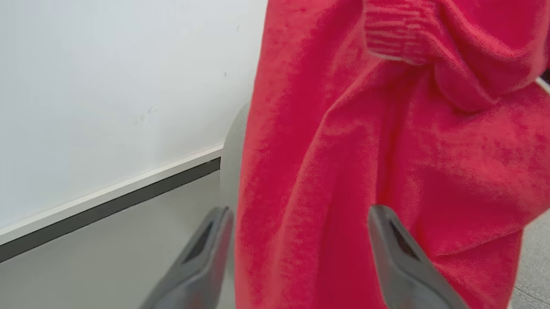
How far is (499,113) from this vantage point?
0.400 feet

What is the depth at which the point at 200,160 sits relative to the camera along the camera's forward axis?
33.90 inches

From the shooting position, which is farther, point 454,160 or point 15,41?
point 15,41

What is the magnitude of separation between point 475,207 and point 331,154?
0.190ft

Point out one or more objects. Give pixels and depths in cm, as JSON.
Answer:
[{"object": "cloth", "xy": [348, 154], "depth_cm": 12.6}]

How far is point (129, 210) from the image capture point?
786 mm

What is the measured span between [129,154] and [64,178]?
125 mm

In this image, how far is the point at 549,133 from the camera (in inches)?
4.68

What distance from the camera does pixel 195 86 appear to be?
74.9 cm

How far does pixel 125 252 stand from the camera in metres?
0.69

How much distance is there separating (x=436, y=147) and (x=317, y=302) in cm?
7.6

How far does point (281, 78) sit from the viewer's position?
0.480 feet

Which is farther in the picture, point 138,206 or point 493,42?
point 138,206

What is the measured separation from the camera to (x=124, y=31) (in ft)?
1.96

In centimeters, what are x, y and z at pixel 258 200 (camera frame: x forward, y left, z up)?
(14.8, 0.7, -2.0)

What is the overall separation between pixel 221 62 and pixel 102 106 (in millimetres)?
262

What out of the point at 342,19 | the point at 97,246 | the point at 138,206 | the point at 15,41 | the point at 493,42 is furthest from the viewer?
the point at 138,206

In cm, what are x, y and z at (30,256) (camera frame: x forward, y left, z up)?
(65.4, 47.8, -20.0)
